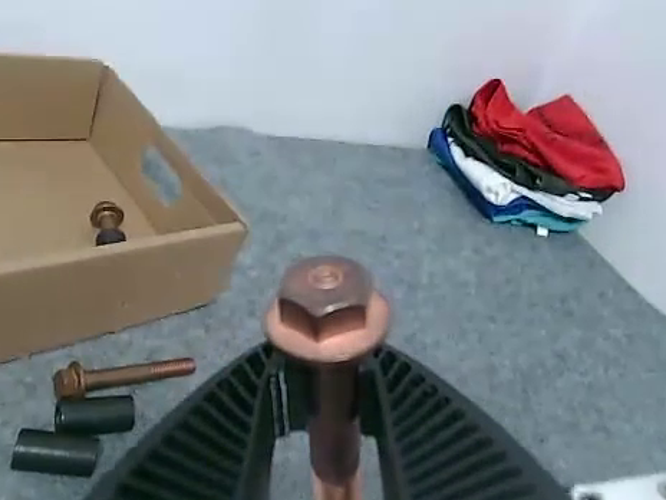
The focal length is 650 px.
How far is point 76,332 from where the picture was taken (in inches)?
14.04

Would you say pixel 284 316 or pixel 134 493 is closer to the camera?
pixel 134 493

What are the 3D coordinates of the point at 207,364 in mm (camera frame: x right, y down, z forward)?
(-74, 67, 389)

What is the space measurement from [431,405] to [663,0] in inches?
28.76

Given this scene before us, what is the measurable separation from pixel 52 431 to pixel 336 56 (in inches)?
17.17

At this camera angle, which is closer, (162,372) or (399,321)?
(162,372)

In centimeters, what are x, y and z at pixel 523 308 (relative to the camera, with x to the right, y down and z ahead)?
(17.4, 5.3, 58.7)

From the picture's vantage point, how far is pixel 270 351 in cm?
12.2

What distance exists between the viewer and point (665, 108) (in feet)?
2.251

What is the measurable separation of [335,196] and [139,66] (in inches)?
7.82

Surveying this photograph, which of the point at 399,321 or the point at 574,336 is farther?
the point at 574,336

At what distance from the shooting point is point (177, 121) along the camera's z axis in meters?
0.585

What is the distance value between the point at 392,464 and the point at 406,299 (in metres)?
0.431

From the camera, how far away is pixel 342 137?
2.301ft

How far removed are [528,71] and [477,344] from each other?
42.0 cm

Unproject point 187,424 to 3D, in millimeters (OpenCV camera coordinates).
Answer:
(-23, 27, 103)

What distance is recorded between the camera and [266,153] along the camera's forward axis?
61.3 centimetres

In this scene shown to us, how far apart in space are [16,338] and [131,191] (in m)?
0.167

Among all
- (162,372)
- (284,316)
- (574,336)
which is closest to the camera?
(284,316)

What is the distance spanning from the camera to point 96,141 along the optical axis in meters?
0.493

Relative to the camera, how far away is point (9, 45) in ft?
1.547

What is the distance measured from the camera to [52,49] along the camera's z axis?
48.8 cm

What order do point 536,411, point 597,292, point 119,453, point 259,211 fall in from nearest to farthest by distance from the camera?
point 119,453, point 536,411, point 259,211, point 597,292
